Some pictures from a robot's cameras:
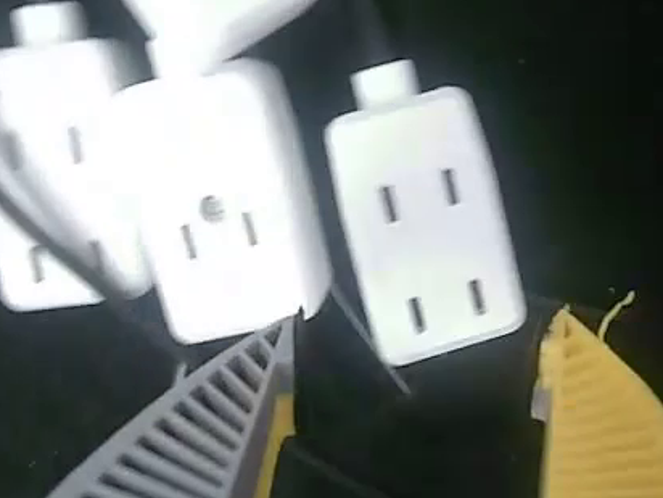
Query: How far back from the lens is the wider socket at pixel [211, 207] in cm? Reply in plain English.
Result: Depth: 13.4cm.
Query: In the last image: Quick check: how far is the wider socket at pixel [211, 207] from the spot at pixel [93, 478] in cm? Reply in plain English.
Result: Around 5.7cm, point to point.
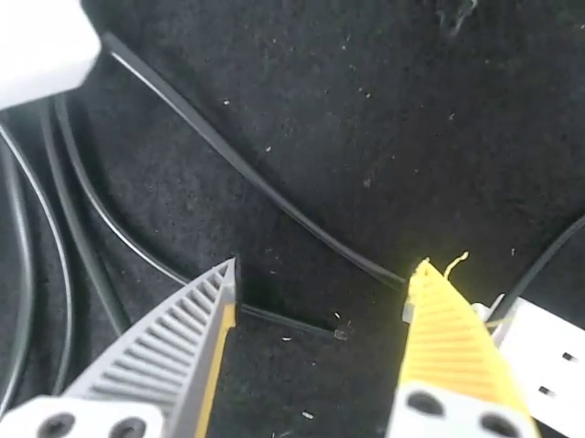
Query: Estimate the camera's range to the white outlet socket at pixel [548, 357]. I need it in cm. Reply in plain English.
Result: It's about 13.2cm away.
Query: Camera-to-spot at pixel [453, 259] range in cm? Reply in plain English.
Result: Around 13.2cm.
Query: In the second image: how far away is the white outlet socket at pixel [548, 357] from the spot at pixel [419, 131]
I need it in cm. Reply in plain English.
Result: ~8.3cm
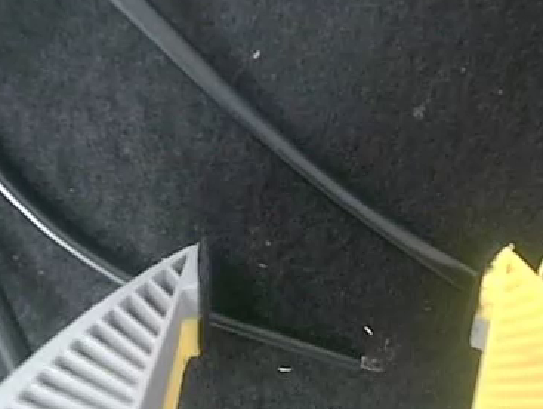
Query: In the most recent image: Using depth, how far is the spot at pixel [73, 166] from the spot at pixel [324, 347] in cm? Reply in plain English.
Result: Somewhere around 5.8cm.
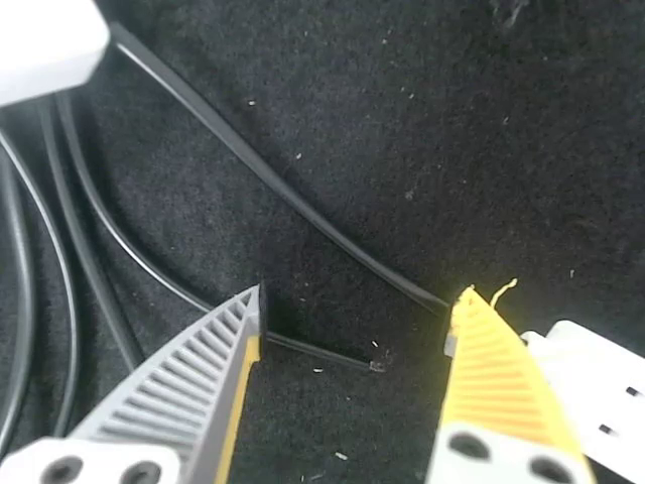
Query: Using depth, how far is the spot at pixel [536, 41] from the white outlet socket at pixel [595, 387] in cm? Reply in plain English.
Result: That's roughly 9.6cm.
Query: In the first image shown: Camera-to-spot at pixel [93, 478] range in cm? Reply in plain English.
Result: Approximately 8.9cm.
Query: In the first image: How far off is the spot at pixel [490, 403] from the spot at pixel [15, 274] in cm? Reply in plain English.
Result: Best guess: 10.6cm.
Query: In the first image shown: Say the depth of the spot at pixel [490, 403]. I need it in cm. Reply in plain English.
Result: The camera is 17.0cm from the spot at pixel [490, 403].
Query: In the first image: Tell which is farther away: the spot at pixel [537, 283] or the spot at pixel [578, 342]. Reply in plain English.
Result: Probably the spot at pixel [537, 283].
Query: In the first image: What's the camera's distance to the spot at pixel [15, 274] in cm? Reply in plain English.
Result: Looks like 14.7cm.
